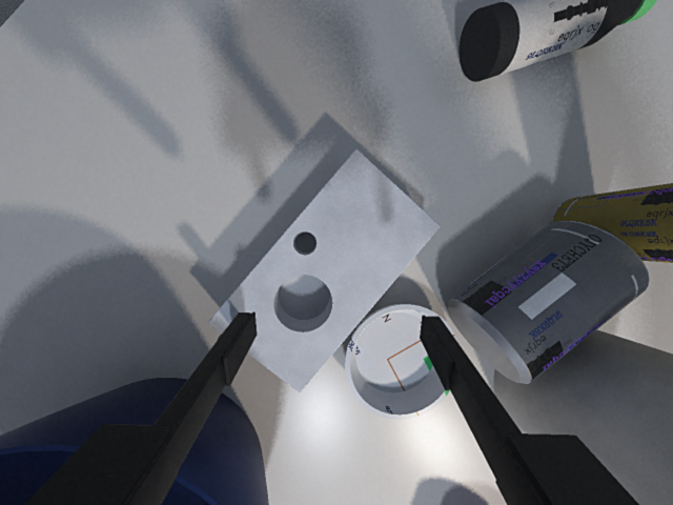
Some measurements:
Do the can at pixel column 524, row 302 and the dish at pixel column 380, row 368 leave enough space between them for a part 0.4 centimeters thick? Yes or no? Yes.
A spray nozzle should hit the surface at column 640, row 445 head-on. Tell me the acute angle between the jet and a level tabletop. 0 deg.
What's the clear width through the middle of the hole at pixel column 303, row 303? 4.2 centimeters.
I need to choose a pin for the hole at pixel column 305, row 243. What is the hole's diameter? 1.7 centimeters.
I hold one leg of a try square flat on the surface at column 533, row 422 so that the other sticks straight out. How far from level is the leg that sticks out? 1 deg.
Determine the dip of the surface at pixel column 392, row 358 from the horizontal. 0 deg.
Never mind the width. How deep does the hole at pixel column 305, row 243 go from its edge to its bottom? 2.6 centimeters.
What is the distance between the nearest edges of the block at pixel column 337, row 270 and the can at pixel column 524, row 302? 4.6 centimeters.
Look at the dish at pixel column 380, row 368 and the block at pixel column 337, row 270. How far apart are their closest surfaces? 0.5 centimeters.
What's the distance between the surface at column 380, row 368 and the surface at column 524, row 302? 12.2 centimeters.
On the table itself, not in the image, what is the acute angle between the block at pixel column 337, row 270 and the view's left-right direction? 49 deg.
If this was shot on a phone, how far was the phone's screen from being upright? 83 deg.
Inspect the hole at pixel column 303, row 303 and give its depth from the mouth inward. 2.8 centimeters.
